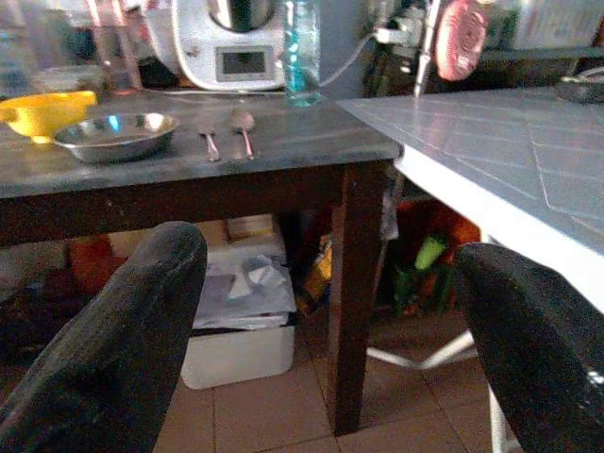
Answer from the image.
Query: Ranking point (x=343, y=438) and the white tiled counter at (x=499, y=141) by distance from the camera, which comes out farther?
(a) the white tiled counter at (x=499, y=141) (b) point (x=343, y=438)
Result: (b)
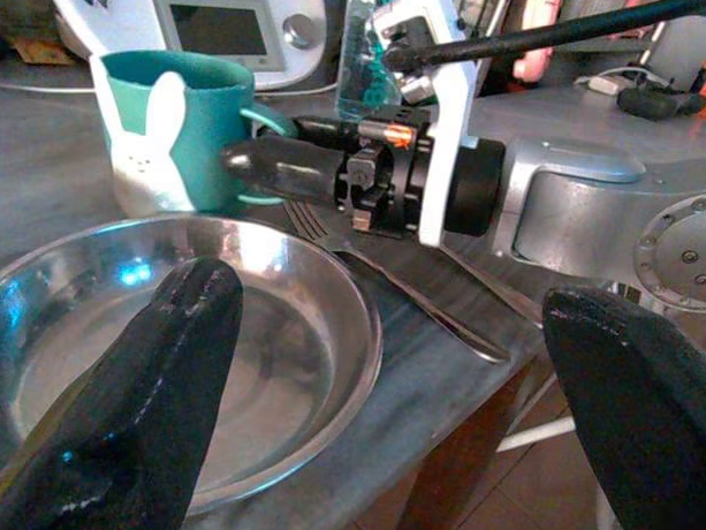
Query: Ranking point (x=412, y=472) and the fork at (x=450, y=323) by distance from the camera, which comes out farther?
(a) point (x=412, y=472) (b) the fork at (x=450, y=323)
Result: (b)
